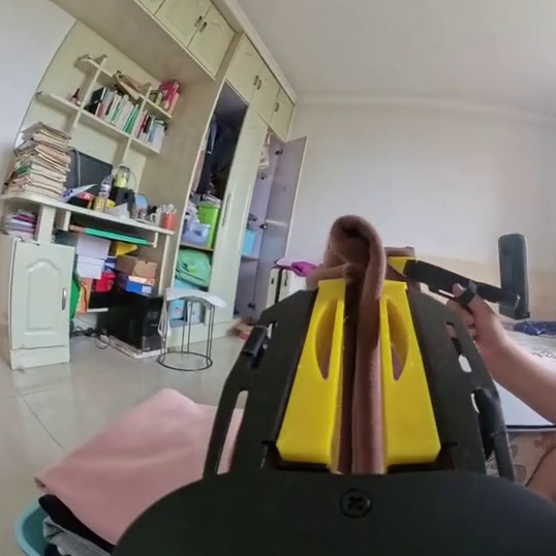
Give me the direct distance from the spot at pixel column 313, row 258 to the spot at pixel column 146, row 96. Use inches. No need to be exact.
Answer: 101in or so.
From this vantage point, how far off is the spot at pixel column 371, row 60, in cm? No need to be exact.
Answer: I'd estimate 274cm.
